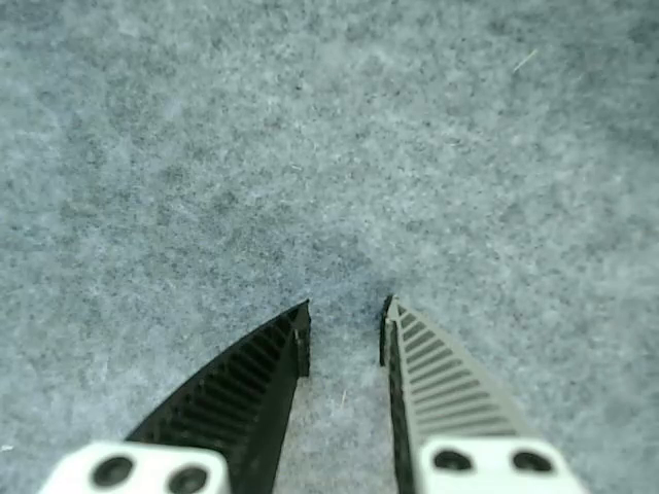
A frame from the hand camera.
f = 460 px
Prompt: i need the depth for the spot at pixel x=507, y=196
In mm, please. Roughly is fine. Format: JSON
Response: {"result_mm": 118}

Prompt: Is the spot at pixel x=614, y=327 less than 50 mm away from where the picture was taken? Format: JSON
Response: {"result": false}

Prompt: What's the distance between the spot at pixel x=168, y=351 and the spot at pixel x=559, y=416 (mm)? Roughly is fine. Format: JSON
Response: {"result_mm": 107}

Prompt: What is the depth value of the spot at pixel x=559, y=416 (mm)? Roughly is fine. Format: JSON
Response: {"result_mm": 123}

Prompt: What's the distance to the spot at pixel x=320, y=294 from the camera position (mm)? Roughly is fine. Format: JSON
Response: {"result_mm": 124}

